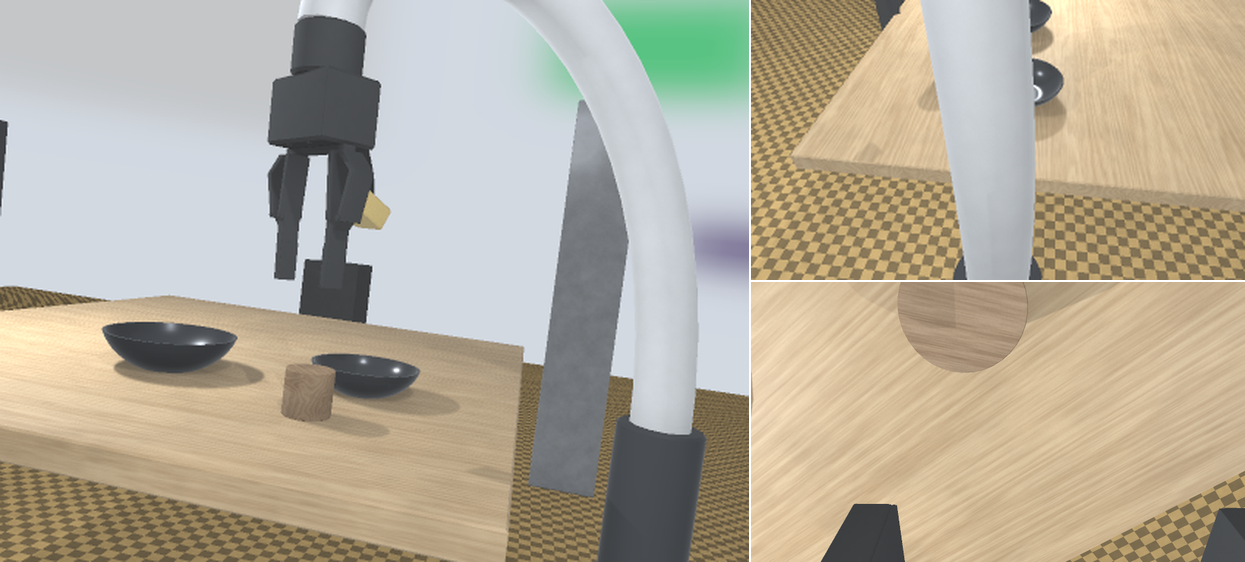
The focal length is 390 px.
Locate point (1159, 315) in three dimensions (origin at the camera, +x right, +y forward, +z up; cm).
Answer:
(8.1, 19.8, 5.4)

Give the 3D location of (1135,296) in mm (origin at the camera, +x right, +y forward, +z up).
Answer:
(68, 194, 62)

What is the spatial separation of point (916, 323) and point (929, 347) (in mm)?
10

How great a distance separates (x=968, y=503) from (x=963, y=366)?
11.7 centimetres

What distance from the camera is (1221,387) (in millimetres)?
216

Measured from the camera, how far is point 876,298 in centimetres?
19.1

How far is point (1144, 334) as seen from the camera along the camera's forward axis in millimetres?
202

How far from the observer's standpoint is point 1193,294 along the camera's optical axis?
0.194m

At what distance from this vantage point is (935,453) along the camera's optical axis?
0.231m

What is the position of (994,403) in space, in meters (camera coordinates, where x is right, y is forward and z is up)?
(-0.002, 0.217, 0.011)

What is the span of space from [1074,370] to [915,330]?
94 mm

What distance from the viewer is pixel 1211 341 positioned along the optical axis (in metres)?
0.205

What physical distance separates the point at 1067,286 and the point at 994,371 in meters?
0.056

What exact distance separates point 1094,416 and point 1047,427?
2.7 cm

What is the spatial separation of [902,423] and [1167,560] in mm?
1113

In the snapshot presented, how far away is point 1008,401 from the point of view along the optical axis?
217 millimetres

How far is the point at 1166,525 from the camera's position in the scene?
1053 mm

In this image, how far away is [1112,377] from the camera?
21.2 cm
